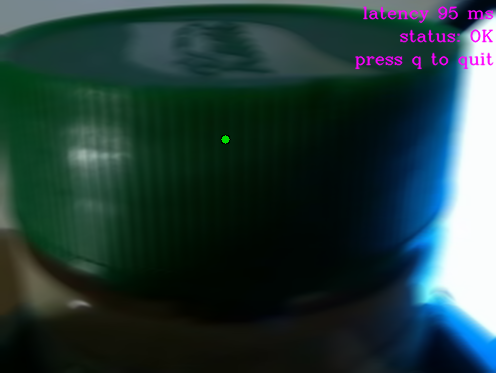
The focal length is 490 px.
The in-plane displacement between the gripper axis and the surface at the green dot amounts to 1 mm right and 50 mm up.
